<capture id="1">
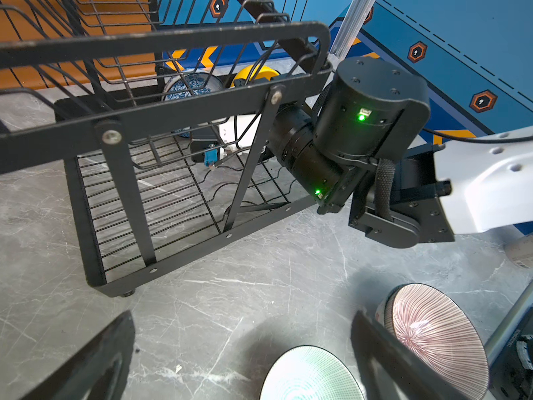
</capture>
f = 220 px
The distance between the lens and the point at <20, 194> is 28.7 centimeters.
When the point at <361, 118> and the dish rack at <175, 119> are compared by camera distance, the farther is the point at <361, 118>.
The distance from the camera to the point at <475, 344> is 30.2 centimeters.
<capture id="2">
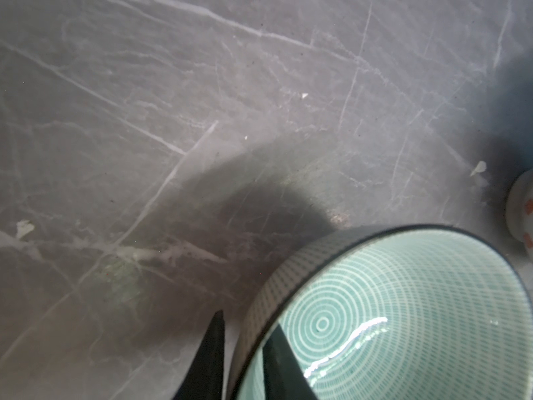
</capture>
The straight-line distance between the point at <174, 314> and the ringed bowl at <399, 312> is 11.4 centimeters.
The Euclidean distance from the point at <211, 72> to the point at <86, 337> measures 12.7 centimeters.
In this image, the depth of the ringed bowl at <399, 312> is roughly 12.4 centimeters.
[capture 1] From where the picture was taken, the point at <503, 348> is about 38.9 centimeters away.
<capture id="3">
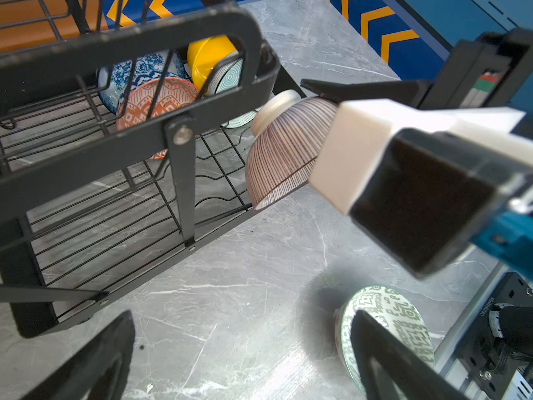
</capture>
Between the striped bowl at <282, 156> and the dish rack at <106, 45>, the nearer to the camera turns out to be the dish rack.
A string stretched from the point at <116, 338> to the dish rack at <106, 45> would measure 8.4 centimeters.
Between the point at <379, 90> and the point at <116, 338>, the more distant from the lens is the point at <379, 90>.
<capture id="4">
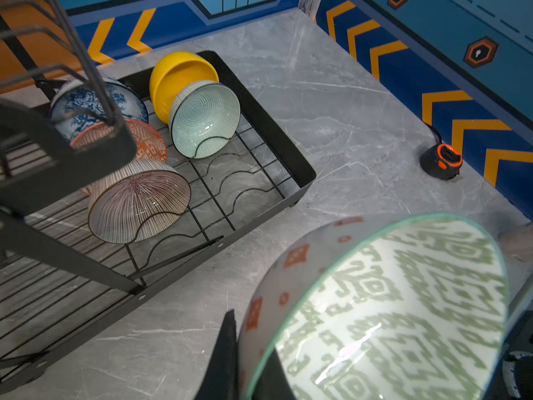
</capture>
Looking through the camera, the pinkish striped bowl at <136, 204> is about 29.0 centimeters away.
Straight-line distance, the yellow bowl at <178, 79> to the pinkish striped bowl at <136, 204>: 17.9 centimeters.
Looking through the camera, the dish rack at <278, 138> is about 34.4 centimeters away.
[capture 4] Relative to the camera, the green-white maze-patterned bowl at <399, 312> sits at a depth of 13.0 centimeters.
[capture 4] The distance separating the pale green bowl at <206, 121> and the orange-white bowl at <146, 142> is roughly 9.9 centimeters.
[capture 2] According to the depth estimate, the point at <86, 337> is 9.6 centimeters from the camera.
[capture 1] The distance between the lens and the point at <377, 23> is 69.2 centimeters.
